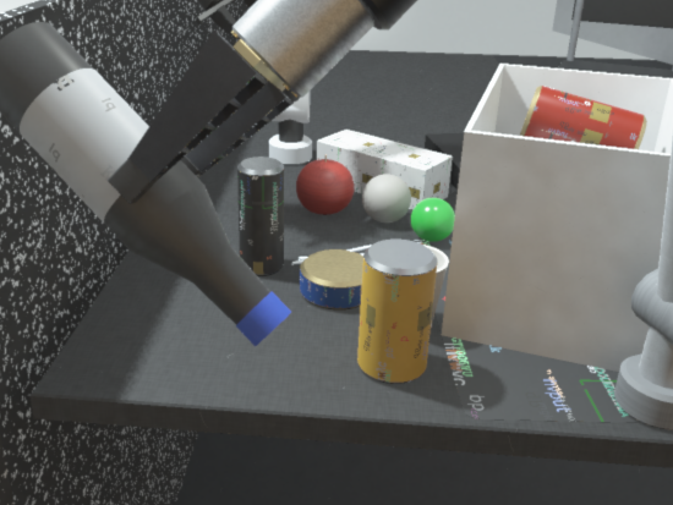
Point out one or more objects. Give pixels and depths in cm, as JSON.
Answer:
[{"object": "box", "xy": [389, 159], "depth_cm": 103.9}, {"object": "ball", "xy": [432, 219], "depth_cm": 91.9}, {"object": "bottle", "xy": [98, 148], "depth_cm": 40.5}]

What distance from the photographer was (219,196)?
3.493 feet

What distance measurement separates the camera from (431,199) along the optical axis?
36.76 inches

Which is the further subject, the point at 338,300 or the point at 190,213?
the point at 338,300

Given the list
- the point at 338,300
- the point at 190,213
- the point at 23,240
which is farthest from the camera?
the point at 338,300

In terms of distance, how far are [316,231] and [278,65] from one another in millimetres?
579

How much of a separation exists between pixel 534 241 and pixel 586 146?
10.2 cm

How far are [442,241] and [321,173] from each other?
18.5 centimetres

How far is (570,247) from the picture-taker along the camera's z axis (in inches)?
26.62

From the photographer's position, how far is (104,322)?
0.754m

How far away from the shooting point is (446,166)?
3.460 feet

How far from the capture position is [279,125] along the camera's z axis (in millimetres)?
1180

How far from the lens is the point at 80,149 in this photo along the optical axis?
1.329 feet

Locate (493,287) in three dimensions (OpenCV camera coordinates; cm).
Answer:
(15.3, 3.4, 71.8)

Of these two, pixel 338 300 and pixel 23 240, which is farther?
pixel 338 300

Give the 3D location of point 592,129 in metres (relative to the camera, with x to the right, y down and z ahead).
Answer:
(0.278, -0.135, 0.797)

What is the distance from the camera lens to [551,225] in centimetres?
67.3

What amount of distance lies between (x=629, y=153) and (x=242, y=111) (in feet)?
1.151
